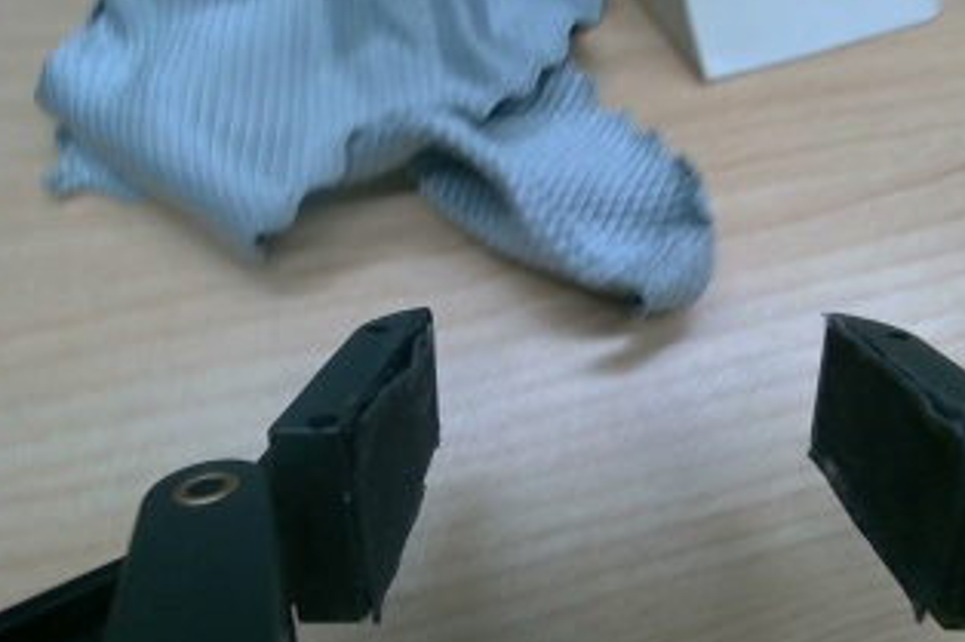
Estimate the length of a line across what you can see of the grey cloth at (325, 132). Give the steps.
Physical size ≈ 13.1 cm
Opposite edges: (59, 132), (637, 132)
Apparent size = 637 - 59 = 578 px
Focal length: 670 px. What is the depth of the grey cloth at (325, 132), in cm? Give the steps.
Distance from the camera = focal length · physical size / apparent size = 670 · 13.1 / 578 = 15.2 cm
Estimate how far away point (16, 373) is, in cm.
12.7
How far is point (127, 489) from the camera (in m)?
0.116
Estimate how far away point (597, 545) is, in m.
0.115
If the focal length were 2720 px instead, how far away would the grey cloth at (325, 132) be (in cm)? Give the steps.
Distance from the camera = focal length · physical size / apparent size = 2720 · 13.1 / 578 = 61.6 cm
